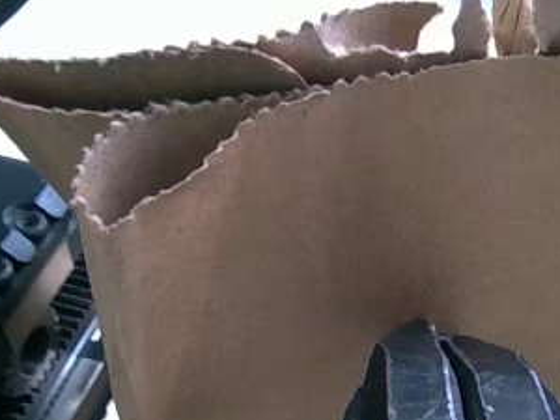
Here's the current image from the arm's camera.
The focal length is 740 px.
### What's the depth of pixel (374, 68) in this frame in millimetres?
93

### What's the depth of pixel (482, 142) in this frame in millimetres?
89

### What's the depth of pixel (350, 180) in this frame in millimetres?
91

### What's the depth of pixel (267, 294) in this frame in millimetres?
98

